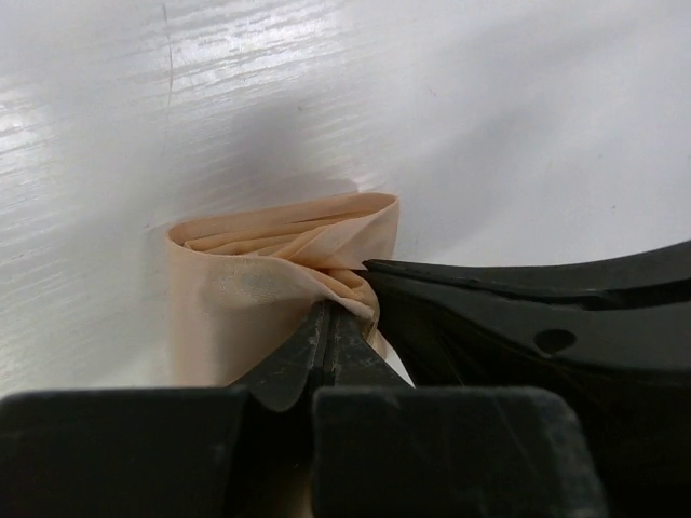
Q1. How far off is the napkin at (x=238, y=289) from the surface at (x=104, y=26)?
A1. 8.6 cm

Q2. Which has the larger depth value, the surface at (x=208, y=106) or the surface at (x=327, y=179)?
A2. The surface at (x=327, y=179)

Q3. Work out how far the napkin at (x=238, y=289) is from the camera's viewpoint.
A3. 13.8 cm

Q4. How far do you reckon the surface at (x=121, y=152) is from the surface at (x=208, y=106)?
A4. 3.2 cm

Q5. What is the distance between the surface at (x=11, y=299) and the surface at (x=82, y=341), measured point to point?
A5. 2.5 cm

